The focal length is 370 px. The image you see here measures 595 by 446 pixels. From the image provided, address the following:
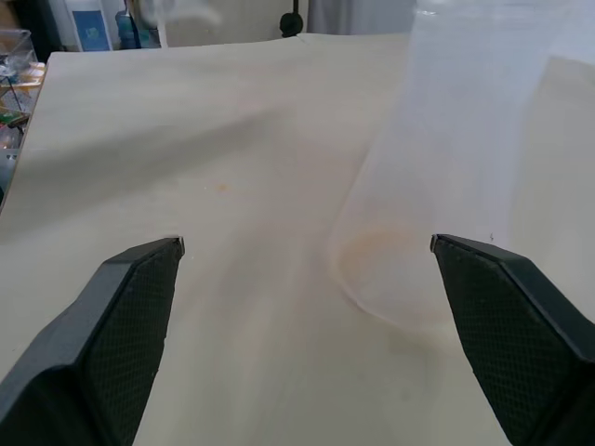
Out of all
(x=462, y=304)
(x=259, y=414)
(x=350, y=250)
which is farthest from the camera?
(x=350, y=250)

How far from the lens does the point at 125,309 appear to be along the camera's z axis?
66mm

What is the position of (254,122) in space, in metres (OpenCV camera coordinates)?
(-0.040, -0.104, 0.383)

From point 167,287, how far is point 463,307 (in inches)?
2.81

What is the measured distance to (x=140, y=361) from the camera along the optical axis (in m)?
0.07

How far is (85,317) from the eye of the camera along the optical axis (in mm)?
61

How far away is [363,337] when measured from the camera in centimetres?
17.0

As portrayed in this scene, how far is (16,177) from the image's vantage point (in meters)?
0.28

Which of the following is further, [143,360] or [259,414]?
[259,414]

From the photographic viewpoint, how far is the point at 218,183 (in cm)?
28.6

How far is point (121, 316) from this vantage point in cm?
6.5

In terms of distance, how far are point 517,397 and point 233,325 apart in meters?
0.13

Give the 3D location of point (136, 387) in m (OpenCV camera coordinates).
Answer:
(-0.030, 0.032, 0.069)

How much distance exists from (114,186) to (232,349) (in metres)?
0.18

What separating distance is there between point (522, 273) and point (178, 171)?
271 millimetres

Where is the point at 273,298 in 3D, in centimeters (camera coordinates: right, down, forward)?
(-1.0, 3.9, 19.0)

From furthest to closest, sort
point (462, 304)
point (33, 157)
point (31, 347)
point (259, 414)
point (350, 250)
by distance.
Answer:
point (33, 157)
point (350, 250)
point (259, 414)
point (462, 304)
point (31, 347)

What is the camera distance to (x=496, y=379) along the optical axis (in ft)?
0.24

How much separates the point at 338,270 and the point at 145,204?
0.15 meters

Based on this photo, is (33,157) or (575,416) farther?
(33,157)

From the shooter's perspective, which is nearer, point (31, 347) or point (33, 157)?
point (31, 347)

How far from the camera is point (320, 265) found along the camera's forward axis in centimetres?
21.0
